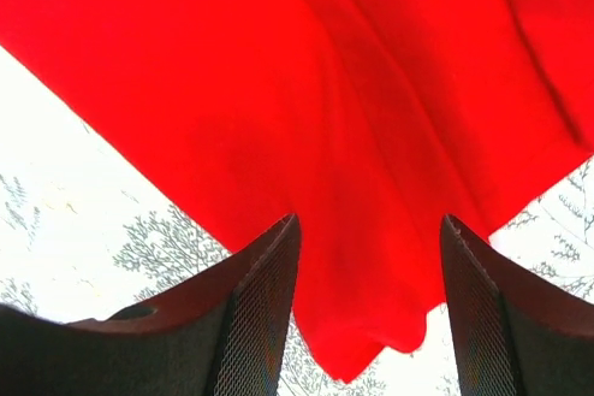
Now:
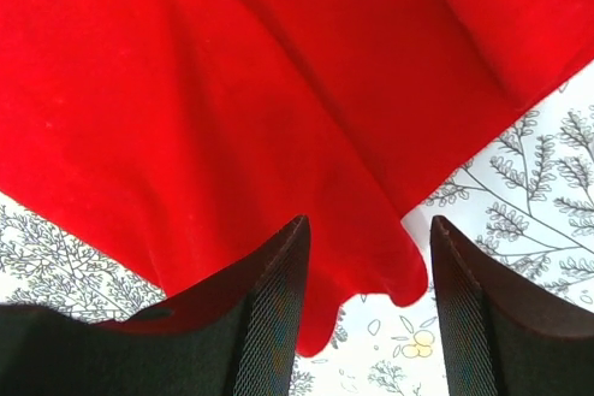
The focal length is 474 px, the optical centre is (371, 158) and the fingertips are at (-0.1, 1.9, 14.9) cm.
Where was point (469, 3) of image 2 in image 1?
[559, 71]
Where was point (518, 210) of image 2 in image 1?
[577, 237]
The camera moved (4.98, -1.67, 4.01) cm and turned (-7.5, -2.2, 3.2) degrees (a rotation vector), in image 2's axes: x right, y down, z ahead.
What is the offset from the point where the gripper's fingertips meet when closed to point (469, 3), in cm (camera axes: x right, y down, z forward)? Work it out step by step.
Same point in image 1: (559, 71)
Lens distortion: small
Without the rotation = (559, 71) rotated by (7.5, 2.2, -3.2) degrees = (580, -9)
Disparity in x = 580 - 469 = 111 px
Pixels from centre = 580 - 371 = 209 px
Depth = (focal length · move right - pixels from centre · move ahead) / disparity = (474 · 4.98 - 209 · 4.01) / 111 = (2360.52 - 838.09) / 111 = 1522.43 / 111 = 13.7 cm
Right of the camera = (x - centre x) · depth / focal length = (469 - 371) · 13.7 / 474 = 2.8 cm
Down from the camera = (y - centre y) · depth / focal length = (3 - 158) · 13.7 / 474 = -4.5 cm
Offset = (right, down, depth) - fingertips = (2.8, -4.5, 13.7) - (-0.1, 1.9, 14.9) = (2.9, -6.4, -1.2) cm
Would the fingertips close on that exact spot? no
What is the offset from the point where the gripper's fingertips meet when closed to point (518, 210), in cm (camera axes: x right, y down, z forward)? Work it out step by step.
Same point in image 1: (577, 237)
Lens distortion: small
Without the rotation = (577, 237) rotated by (7.5, 2.2, -3.2) degrees = (599, 163)
Disparity in x = 599 - 518 = 81 px
Pixels from centre = 599 - 371 = 228 px
Depth = (focal length · move right - pixels from centre · move ahead) / disparity = (474 · 4.98 - 228 · 4.01) / 81 = (2360.52 - 914.28) / 81 = 1446.24 / 81 = 17.9 cm
Right of the camera = (x - centre x) · depth / focal length = (518 - 371) · 17.9 / 474 = 5.6 cm
Down from the camera = (y - centre y) · depth / focal length = (210 - 158) · 17.9 / 474 = 2.0 cm
Offset = (right, down, depth) - fingertips = (5.6, 2.0, 17.9) - (-0.1, 1.9, 14.9) = (5.7, 0.1, 3.0) cm
Would the fingertips close on that exact spot? no
